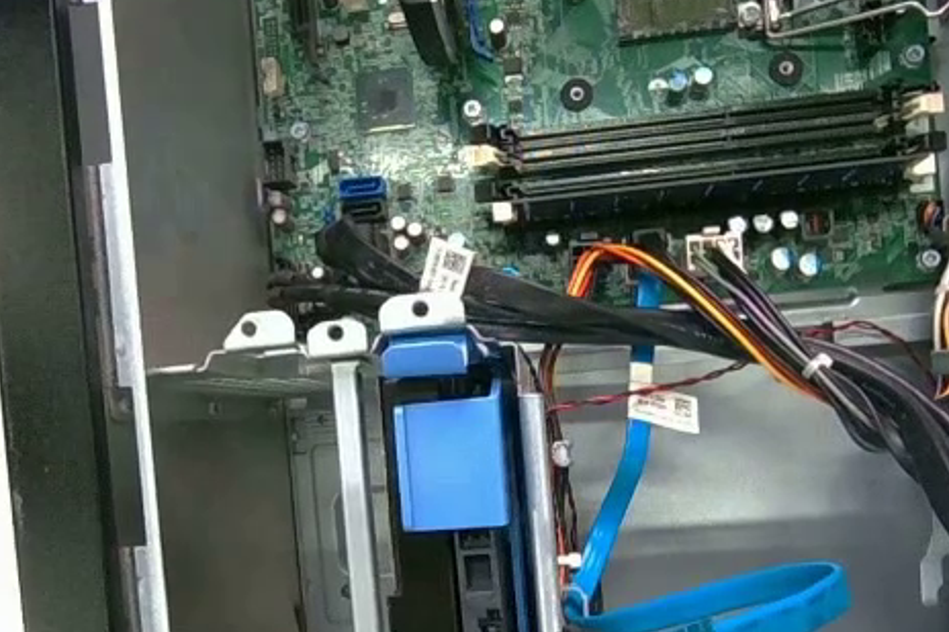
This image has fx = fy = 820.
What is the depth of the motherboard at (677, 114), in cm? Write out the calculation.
Actual span ≈ 24.1 cm
Opposite edges: (260, 114), (935, 114)
Apparent span = 935 − 260 = 675 px
Distance from the camera = focal length × actual span / apparent span = 820 × 24.1 / 675 = 29.3 cm
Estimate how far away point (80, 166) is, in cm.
15.9
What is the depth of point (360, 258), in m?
0.253
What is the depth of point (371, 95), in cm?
30.7
